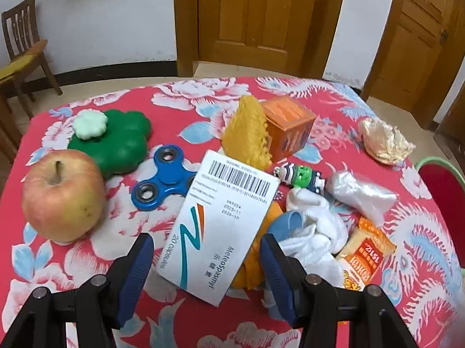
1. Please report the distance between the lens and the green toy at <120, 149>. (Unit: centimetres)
18.8
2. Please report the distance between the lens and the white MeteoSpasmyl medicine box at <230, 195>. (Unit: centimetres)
12.7
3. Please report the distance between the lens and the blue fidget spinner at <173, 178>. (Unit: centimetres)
18.5
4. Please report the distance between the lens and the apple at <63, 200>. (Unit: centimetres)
12.0
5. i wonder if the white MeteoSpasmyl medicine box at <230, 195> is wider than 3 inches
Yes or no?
no
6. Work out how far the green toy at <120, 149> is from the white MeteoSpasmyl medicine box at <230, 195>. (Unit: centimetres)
11.9
